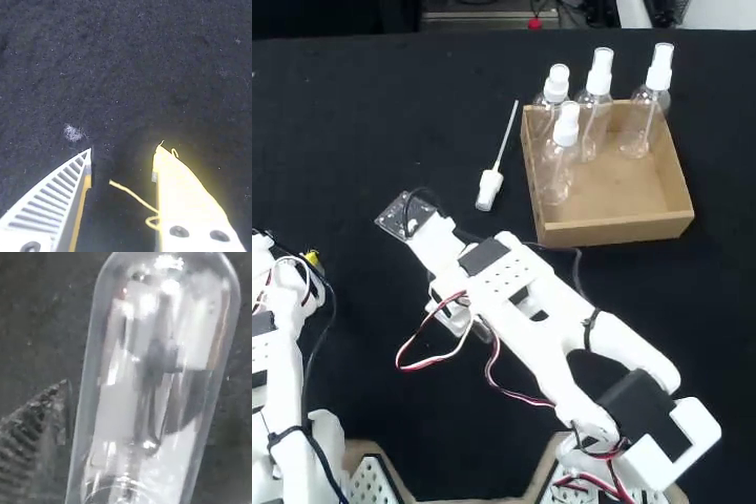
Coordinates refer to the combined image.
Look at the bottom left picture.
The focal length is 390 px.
does the camera sit more than 9 inches from the spot at (x=54, y=450)
=> no
For the spot at (x=251, y=364) and the spot at (x=31, y=452), how much farther from the camera is the first (inches)? A rough figure will do. Spell it out.
=> one inch
Along the viewing direction, how far away is the spot at (x=170, y=393) (inches)? A rough figure will do. Spell it out.
=> five inches
what depth is the spot at (x=43, y=271) at
Measure in inches. A rough figure will do. Spell it out.
=> five inches
So how far away from us is the spot at (x=23, y=376) in this picture (inches)? A rough figure will do. Spell it out.
=> six inches
what depth is the spot at (x=234, y=303) at
Measure in inches. A rough figure will do. Spell it out.
=> five inches
